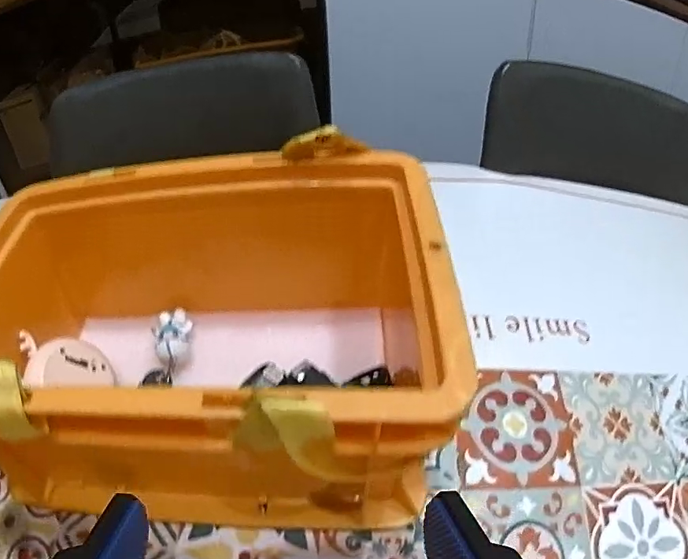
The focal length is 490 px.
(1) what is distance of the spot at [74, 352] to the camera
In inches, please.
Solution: Somewhere near 11.7 inches.
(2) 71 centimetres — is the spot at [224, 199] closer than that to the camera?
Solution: Yes.
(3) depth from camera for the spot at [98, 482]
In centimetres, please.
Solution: 25.9 centimetres.
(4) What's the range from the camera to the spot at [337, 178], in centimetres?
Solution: 31.1 centimetres from the camera.
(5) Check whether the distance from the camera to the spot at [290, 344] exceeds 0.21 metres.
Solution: Yes.
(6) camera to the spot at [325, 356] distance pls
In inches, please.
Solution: It's 14.0 inches away.
